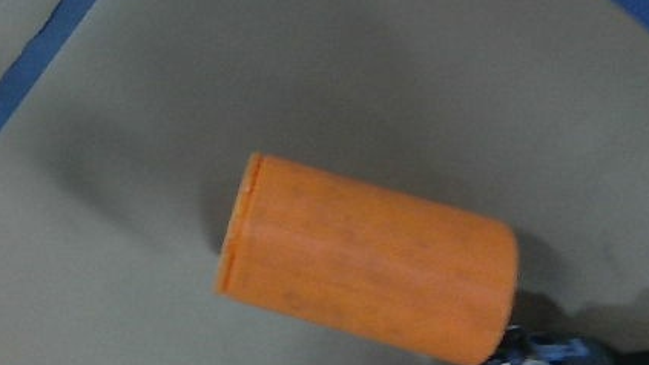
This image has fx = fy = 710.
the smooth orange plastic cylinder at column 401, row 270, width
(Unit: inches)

Just about 1.7 in.

